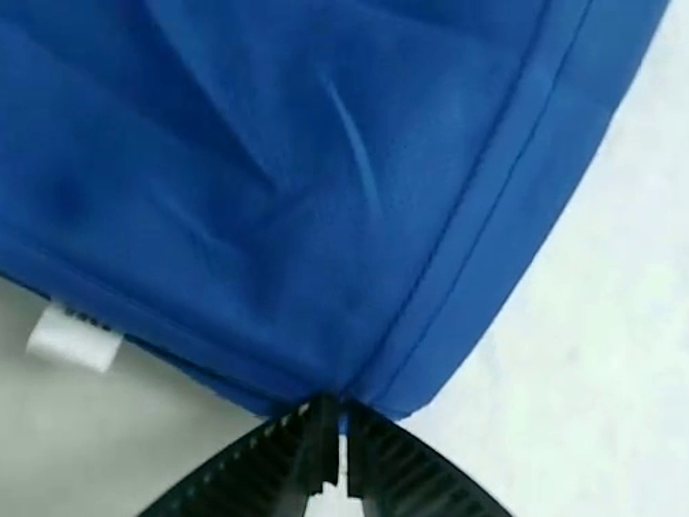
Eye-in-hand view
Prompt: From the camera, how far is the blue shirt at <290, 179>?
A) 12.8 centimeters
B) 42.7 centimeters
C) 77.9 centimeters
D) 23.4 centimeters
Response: A

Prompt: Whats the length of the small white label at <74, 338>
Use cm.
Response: 1.6 centimeters

